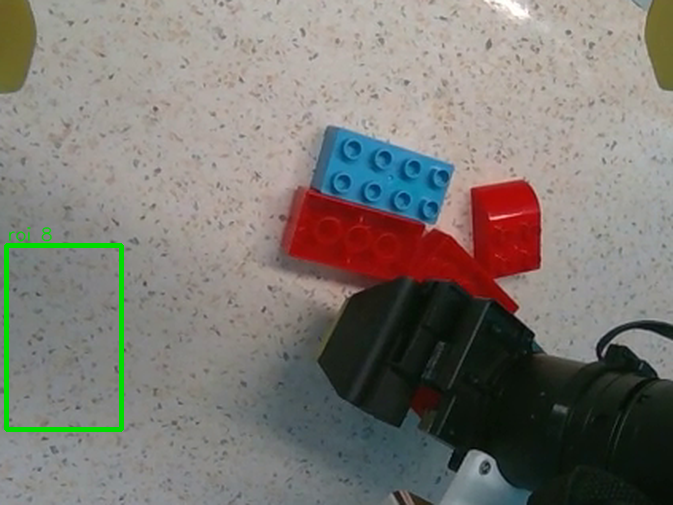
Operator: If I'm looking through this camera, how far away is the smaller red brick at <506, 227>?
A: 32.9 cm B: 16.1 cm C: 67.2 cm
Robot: A: 32.9 cm
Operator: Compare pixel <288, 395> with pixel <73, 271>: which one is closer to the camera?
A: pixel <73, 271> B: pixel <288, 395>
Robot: A: pixel <73, 271>
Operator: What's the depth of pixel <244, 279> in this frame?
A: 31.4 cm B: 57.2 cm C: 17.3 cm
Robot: A: 31.4 cm
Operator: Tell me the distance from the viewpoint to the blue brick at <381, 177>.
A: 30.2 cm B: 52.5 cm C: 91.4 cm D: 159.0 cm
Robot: A: 30.2 cm
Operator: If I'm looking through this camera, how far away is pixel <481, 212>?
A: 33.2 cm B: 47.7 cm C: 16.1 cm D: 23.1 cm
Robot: A: 33.2 cm
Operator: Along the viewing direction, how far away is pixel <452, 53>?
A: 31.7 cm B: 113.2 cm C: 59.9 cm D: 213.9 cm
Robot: A: 31.7 cm
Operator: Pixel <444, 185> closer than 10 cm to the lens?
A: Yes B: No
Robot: B: No
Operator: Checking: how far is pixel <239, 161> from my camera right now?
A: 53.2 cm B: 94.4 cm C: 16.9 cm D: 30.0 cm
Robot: D: 30.0 cm
